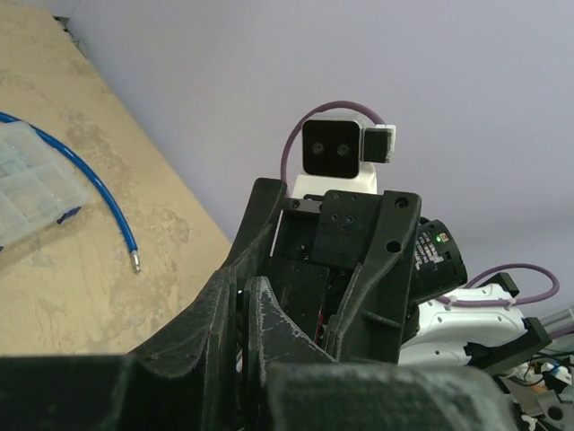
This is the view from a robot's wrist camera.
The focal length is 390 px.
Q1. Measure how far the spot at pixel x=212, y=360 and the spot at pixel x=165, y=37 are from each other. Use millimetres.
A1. 807

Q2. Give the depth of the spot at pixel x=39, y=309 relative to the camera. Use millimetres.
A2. 415

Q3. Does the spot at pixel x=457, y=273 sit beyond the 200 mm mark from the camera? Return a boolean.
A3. true

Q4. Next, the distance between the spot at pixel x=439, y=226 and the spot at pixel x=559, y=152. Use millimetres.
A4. 437

